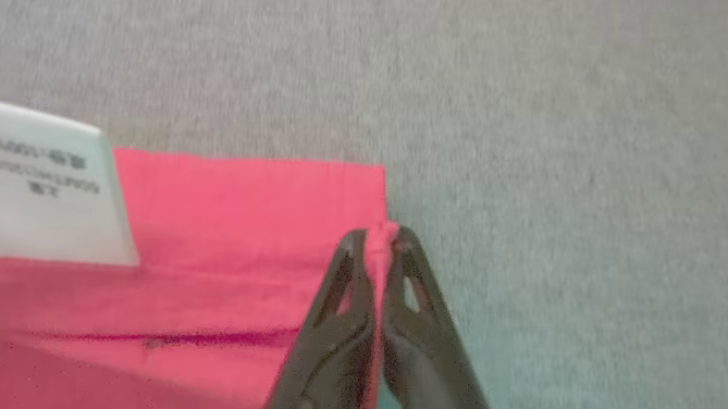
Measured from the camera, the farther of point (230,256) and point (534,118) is point (534,118).
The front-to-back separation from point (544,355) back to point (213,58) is 0.034 m.
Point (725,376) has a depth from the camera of 0.164 m.
